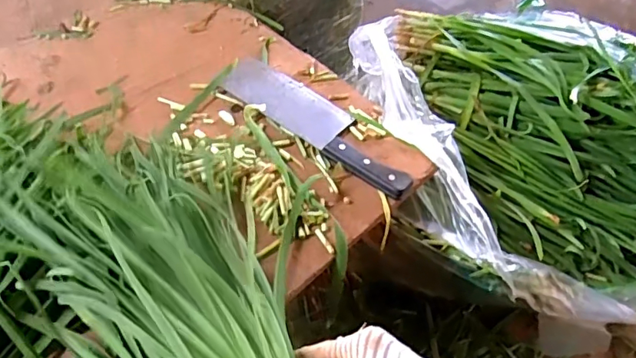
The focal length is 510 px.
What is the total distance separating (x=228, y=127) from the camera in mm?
579

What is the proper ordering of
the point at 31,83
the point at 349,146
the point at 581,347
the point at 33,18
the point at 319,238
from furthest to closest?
the point at 33,18 > the point at 581,347 > the point at 31,83 > the point at 349,146 > the point at 319,238

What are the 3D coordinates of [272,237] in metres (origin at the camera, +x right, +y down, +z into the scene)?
(-0.045, 0.057, 0.496)

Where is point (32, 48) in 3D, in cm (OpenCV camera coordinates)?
(-37.5, -17.2, 66.8)

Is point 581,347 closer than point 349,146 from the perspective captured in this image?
No

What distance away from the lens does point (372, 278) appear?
0.810m

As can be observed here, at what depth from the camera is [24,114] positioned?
0.563 m

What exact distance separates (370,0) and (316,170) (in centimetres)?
96.9

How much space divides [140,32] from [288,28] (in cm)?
22.8

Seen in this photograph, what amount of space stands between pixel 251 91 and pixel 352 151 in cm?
15.0

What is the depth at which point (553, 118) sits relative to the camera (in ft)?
2.123

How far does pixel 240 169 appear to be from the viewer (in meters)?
0.538

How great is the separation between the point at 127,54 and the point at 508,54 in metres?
0.509

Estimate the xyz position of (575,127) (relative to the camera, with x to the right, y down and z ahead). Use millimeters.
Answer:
(328, -65, 646)

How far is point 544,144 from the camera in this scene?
653 millimetres

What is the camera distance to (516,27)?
2.382 feet

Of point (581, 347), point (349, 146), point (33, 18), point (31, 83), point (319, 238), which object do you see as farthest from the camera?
point (33, 18)

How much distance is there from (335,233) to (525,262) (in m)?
0.232

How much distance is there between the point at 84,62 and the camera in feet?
2.150

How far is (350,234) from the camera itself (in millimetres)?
500

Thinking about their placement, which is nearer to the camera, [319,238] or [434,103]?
[319,238]

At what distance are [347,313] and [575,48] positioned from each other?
51.7 centimetres

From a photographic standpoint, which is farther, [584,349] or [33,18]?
[33,18]
